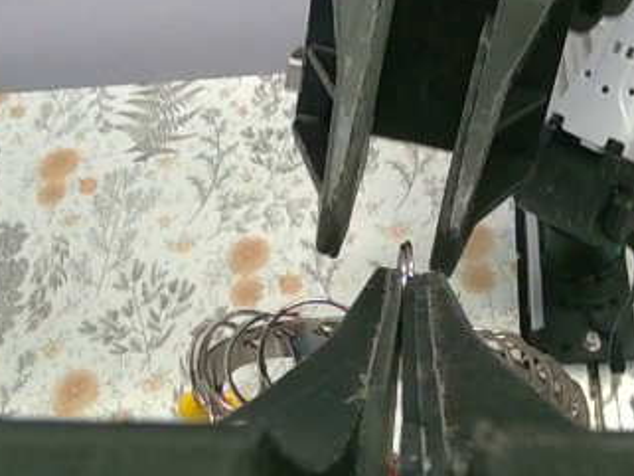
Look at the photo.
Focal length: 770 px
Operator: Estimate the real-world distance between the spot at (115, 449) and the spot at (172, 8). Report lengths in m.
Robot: About 0.893 metres.
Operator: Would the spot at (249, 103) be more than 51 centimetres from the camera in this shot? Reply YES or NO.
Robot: YES.
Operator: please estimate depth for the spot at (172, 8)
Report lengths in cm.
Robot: Close to 87.3 centimetres.
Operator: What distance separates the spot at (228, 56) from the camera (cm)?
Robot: Roughly 91.6 centimetres.
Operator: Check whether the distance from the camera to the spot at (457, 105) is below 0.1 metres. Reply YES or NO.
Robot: NO.
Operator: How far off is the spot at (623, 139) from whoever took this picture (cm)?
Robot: Estimated at 49.4 centimetres.
